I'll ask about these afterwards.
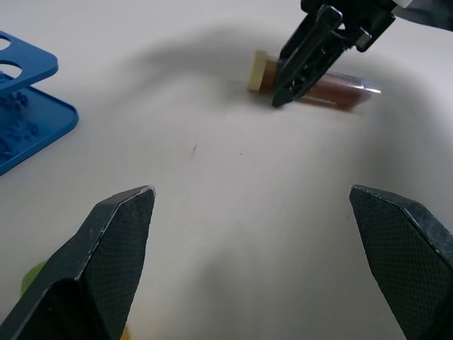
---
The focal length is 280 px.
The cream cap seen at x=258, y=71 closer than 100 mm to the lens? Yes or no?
no
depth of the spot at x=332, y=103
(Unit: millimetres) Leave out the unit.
235
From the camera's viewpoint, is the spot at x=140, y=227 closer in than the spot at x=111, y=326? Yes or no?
no
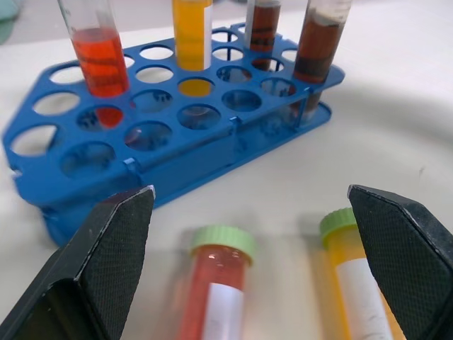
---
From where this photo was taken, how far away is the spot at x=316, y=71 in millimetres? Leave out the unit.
214
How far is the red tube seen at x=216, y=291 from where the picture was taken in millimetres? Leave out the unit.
127
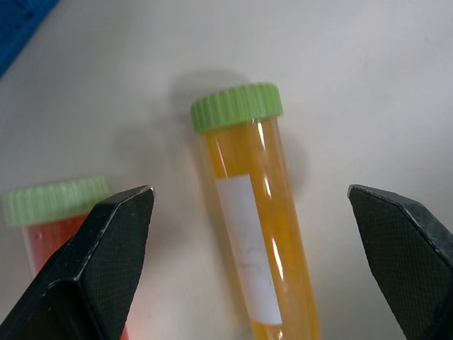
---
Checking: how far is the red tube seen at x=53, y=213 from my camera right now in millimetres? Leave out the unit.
94
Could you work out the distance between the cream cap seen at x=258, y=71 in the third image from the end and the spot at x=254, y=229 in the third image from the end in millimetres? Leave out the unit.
143
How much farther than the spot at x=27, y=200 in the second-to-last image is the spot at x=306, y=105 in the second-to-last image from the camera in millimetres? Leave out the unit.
98
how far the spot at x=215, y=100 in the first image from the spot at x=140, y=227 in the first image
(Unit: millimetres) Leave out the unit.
153
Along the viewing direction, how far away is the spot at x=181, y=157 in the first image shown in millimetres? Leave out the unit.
173
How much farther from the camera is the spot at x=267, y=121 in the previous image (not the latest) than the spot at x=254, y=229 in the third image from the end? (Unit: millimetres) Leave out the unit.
89
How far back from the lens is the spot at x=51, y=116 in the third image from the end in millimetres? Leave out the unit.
182
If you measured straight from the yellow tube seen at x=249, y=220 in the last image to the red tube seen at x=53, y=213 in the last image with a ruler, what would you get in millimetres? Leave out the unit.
68
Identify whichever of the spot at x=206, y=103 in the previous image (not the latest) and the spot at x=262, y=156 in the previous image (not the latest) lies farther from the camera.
spot at x=262, y=156 in the previous image (not the latest)
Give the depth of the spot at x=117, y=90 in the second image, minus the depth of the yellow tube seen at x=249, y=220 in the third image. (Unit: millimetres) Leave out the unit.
89
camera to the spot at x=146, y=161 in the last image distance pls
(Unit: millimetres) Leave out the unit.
120
